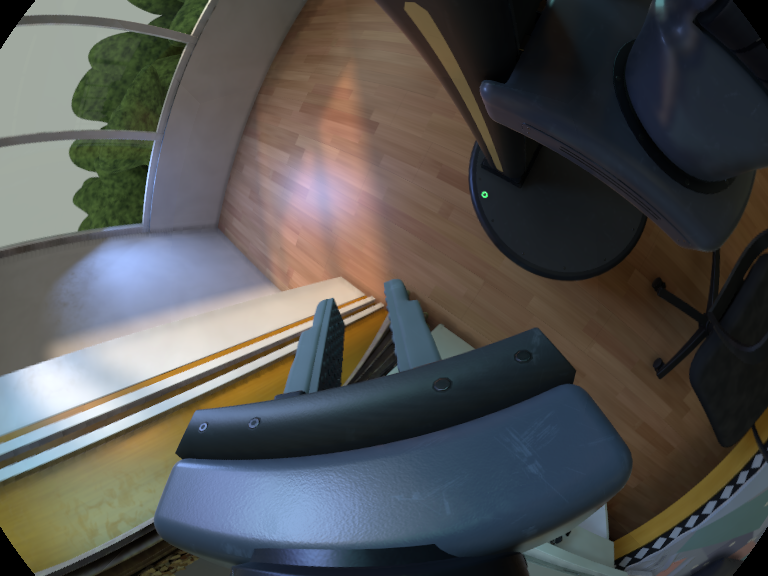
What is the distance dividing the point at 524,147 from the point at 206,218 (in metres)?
2.14

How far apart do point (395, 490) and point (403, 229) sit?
1149mm

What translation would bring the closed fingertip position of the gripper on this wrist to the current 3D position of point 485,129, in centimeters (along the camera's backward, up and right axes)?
(-21.2, 26.5, 17.5)

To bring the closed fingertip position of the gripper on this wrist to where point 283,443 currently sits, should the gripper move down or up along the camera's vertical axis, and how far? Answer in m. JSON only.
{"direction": "down", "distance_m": 0.027}

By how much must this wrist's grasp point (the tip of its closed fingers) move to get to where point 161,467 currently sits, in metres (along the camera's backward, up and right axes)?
(-0.167, -0.342, -0.424)

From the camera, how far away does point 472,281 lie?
1046 millimetres

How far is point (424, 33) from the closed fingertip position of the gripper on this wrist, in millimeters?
231

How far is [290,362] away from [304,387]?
2.392ft

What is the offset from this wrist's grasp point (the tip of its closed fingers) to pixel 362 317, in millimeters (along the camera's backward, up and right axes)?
(-950, -111, -76)

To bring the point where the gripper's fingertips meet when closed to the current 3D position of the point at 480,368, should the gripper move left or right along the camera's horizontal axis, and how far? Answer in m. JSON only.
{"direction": "right", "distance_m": 0.034}

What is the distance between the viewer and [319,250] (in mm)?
1396

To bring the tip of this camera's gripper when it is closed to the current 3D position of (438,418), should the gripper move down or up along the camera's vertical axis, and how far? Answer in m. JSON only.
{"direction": "down", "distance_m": 0.017}

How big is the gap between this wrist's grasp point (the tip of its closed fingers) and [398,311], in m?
0.04

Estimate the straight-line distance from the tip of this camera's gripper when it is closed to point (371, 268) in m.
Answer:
1.11

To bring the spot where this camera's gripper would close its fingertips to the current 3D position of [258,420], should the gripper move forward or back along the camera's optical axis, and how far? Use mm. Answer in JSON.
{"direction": "back", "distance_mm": 94}

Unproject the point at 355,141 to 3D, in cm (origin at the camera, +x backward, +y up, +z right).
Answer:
(-117.4, 70.3, -13.7)

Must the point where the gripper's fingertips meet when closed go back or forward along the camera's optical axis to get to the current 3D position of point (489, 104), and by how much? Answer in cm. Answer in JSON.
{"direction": "forward", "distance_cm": 5.4}

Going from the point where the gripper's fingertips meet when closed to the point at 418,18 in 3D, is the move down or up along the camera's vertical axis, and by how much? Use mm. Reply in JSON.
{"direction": "up", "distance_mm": 219}

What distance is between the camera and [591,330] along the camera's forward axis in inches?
32.86

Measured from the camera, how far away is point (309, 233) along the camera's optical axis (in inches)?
55.52
